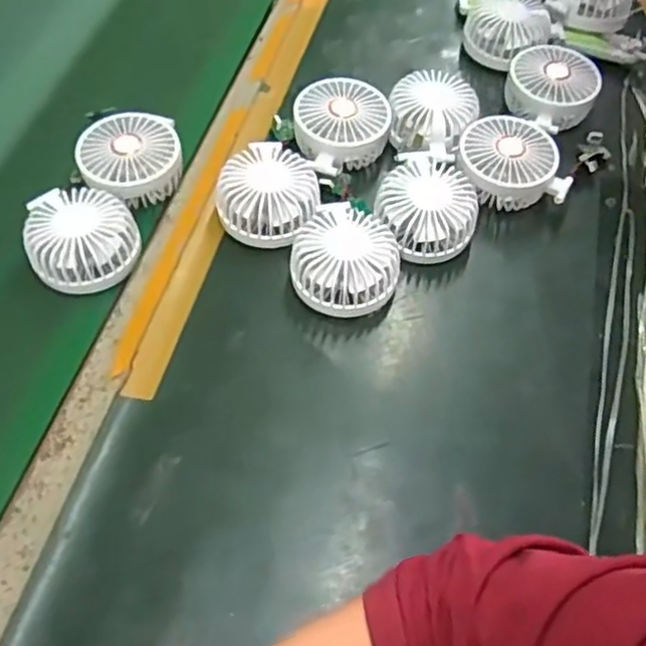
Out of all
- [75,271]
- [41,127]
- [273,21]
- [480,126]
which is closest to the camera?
[75,271]

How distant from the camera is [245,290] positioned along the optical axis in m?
0.553

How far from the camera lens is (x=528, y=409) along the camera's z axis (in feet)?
1.700

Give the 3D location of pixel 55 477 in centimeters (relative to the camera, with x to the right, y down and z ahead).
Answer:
(-18.6, 10.9, 47.5)

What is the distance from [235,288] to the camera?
553 millimetres

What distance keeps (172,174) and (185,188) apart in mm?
18

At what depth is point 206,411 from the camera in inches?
19.93

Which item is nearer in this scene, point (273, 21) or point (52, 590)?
point (52, 590)

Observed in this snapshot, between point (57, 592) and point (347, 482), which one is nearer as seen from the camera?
point (57, 592)

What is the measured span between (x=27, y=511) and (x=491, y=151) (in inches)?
18.26

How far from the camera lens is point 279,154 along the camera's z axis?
58.8 centimetres

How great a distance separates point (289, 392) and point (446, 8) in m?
0.499

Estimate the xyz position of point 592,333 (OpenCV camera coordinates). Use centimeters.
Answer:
(22.4, 0.8, 54.5)

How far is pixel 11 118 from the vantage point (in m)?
0.675

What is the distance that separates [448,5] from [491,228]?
31.3 cm

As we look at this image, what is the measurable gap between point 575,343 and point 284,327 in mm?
239

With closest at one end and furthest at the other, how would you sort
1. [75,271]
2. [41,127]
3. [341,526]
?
[341,526] → [75,271] → [41,127]

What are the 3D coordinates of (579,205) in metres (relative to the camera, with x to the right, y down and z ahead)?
(0.238, -0.109, 0.614)

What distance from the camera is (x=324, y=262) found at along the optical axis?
0.521 meters

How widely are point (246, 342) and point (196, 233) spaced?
11.0cm

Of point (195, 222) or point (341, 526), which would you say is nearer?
point (341, 526)

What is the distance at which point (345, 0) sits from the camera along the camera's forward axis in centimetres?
76.8

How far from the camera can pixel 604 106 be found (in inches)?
26.65
